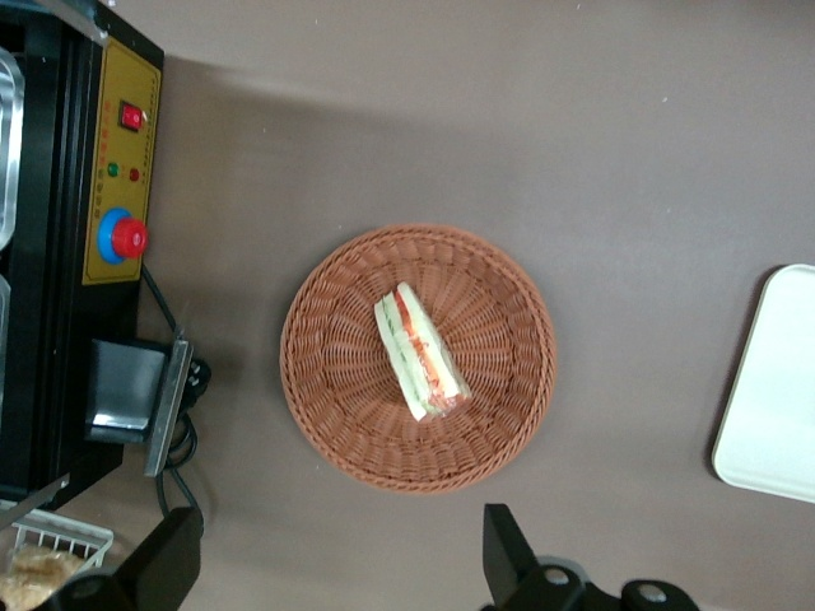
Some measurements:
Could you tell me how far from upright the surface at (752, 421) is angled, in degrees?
about 90°
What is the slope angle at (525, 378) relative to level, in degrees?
about 58°
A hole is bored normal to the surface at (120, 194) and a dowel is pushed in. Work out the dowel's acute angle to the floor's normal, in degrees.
about 86°
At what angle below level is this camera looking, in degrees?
about 84°
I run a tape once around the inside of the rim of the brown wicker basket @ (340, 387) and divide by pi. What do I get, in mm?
about 276 mm
